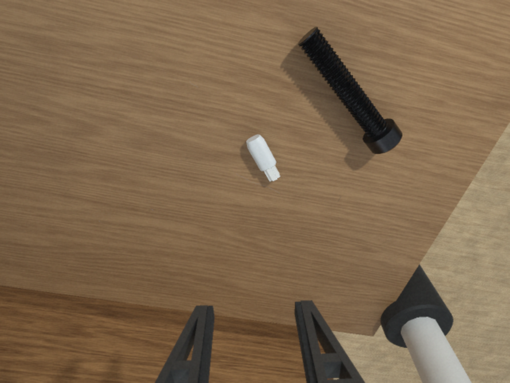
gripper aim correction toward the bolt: right by 3 in; up by 2 in
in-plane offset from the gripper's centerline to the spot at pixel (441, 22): right by 6 in; up by 4 in
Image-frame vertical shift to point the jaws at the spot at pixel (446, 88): up
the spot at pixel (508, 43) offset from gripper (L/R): right by 9 in
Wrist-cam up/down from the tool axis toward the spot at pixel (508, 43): up
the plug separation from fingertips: 8 in
